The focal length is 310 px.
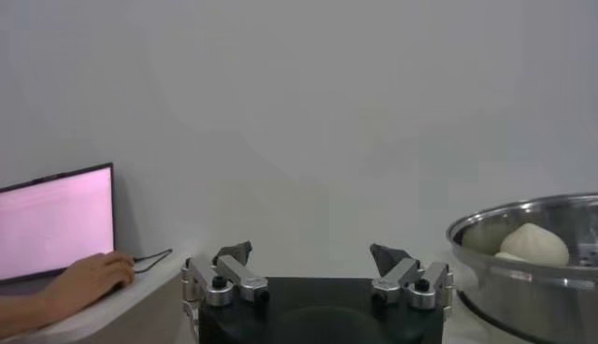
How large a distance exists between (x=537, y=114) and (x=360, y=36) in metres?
0.38

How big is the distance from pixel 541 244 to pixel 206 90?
669mm

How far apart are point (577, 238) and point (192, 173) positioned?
70.8 centimetres

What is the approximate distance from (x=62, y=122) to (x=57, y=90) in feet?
0.26

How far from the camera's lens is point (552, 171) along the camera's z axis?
596mm

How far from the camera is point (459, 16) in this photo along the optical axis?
0.60 m

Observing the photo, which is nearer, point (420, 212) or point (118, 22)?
point (420, 212)

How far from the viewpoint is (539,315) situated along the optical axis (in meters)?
0.26

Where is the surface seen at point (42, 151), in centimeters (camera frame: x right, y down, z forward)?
(-65.3, -5.4, 77.0)

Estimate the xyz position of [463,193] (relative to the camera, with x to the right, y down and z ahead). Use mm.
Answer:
(336, 41, 629)

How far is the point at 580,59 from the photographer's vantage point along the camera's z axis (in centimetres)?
57.3

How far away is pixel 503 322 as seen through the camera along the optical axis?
0.962 feet

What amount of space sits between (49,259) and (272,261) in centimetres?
51.1

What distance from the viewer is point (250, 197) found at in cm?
69.9

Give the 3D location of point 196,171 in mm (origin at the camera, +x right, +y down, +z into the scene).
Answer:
(-241, -4, 713)

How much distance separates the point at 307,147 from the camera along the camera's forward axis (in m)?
0.67

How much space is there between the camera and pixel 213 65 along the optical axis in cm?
68.7

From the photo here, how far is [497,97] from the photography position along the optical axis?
603 mm

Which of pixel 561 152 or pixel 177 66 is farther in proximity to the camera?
pixel 177 66

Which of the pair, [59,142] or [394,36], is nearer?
[394,36]

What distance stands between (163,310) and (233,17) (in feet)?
2.33
